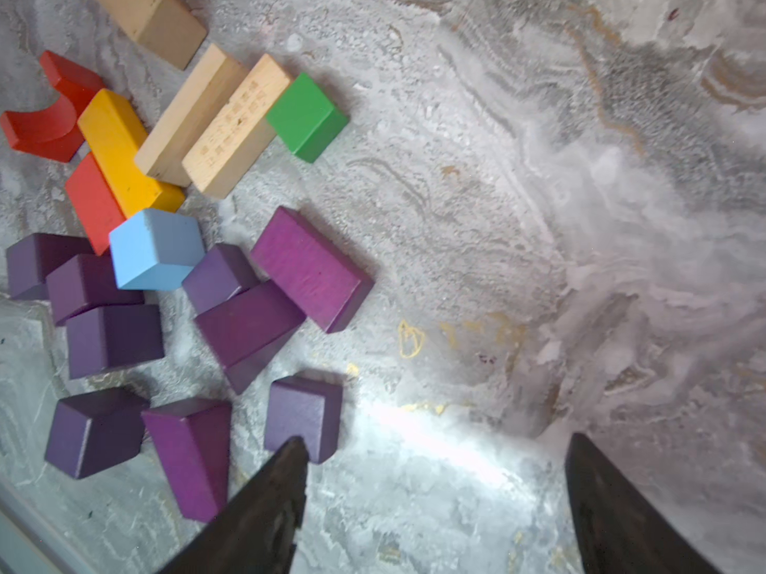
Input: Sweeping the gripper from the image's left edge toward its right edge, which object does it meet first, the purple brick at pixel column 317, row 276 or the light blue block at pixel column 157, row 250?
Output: The light blue block
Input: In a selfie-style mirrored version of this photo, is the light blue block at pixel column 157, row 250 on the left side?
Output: No
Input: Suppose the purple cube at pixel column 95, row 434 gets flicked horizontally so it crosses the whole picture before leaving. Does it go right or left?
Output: Right
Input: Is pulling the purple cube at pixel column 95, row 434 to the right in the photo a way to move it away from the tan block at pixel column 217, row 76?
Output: No
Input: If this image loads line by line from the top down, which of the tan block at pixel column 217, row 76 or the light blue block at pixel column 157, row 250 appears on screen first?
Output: The tan block
